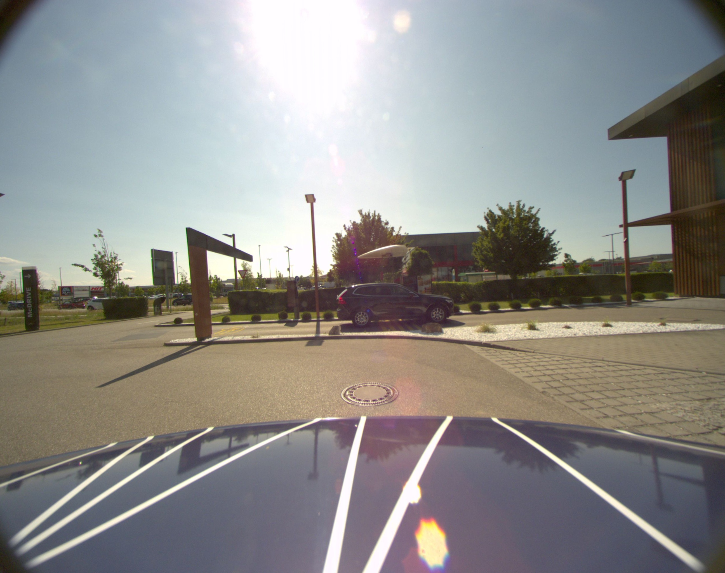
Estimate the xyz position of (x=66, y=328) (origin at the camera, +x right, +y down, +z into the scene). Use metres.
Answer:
(-15.51, 2.02, 13.26)

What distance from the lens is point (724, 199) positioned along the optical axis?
424 inches

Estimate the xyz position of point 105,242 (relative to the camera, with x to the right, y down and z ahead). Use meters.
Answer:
(-18.09, -3.26, 17.81)

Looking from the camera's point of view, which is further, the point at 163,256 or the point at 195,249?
the point at 163,256

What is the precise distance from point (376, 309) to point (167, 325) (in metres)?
11.1

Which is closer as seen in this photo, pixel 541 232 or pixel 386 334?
pixel 386 334

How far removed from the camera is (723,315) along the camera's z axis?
8.56m

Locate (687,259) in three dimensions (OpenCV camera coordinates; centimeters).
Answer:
(1534, -141, 1205)

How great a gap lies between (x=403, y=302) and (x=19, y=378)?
9678 millimetres

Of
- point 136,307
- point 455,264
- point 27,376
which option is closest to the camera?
point 27,376

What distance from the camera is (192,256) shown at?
7273 mm

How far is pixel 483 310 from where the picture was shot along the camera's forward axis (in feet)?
43.0

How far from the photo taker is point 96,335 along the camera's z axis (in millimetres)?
10664

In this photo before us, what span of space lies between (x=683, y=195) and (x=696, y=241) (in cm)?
232

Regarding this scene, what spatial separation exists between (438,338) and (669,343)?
477 centimetres

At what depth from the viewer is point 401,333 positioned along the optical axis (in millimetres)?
8871

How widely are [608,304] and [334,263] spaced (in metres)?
14.5

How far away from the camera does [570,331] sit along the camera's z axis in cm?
698

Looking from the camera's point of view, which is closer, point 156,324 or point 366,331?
point 366,331

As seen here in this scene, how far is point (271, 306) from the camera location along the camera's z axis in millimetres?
16973

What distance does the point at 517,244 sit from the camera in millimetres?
15640

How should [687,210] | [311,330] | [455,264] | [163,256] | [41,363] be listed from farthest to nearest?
[455,264] → [163,256] → [687,210] → [311,330] → [41,363]

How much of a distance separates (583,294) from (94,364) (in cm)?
2424
